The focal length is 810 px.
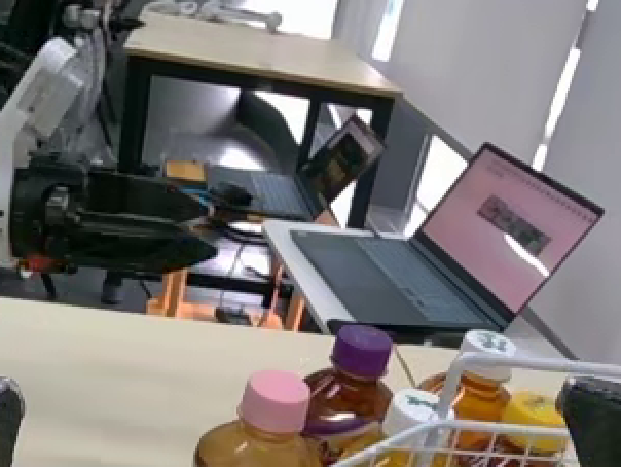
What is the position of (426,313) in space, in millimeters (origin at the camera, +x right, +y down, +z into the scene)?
(160, 114, 1135)

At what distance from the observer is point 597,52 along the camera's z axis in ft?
4.68

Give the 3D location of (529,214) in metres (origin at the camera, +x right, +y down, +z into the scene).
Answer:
(0.326, -0.024, 1.253)

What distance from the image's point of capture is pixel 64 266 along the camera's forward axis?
1.371ft

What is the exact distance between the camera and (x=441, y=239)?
1.36 metres

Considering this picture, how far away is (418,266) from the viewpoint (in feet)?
4.34

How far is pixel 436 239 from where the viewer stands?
136.7 centimetres

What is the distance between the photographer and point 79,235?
1.340 feet

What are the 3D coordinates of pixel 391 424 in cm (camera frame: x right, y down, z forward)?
(3.7, 8.9, 37.2)

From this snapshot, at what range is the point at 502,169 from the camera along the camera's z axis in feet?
4.46

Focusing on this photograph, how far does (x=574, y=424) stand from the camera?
104mm

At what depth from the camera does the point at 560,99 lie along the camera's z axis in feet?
4.97
